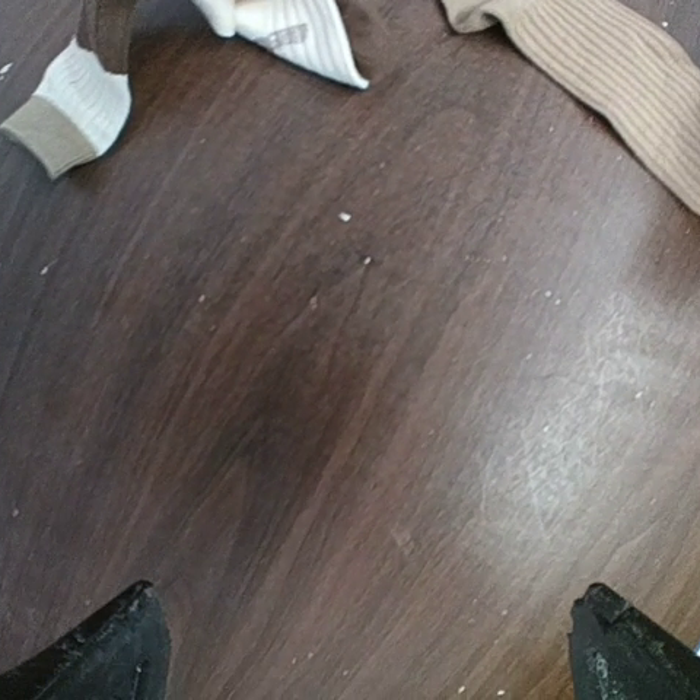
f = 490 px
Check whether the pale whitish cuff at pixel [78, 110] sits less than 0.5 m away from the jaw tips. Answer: yes
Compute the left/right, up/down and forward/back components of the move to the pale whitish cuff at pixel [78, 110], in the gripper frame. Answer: left: 0.148 m, then up: 0.123 m, then forward: 0.168 m
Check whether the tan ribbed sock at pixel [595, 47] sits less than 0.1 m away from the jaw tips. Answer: no
